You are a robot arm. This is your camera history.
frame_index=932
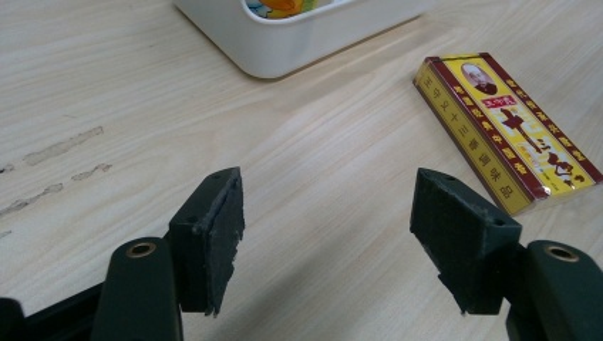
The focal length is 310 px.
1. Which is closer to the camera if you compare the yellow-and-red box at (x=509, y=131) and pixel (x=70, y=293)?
pixel (x=70, y=293)
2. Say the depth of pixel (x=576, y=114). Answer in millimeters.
around 249 millimetres
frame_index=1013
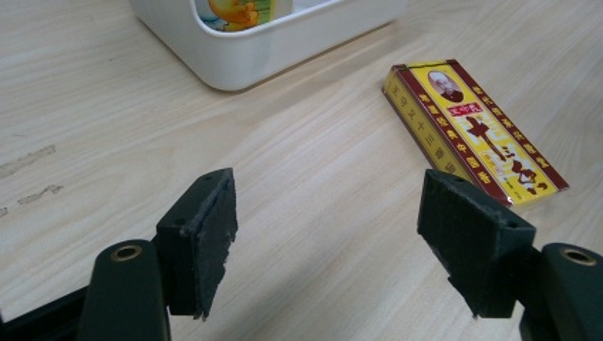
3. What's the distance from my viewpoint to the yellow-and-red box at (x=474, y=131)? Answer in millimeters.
around 193 millimetres
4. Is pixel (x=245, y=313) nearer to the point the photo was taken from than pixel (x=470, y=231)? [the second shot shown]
no
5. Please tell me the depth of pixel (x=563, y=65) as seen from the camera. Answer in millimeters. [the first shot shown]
around 289 millimetres
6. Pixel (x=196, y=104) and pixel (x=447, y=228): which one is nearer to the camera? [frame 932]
pixel (x=447, y=228)
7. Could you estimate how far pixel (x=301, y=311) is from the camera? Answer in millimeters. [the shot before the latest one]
around 138 millimetres
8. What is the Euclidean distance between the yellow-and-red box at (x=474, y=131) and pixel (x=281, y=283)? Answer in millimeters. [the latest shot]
around 150 millimetres
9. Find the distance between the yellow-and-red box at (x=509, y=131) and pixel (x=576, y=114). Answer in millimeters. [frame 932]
around 115 millimetres
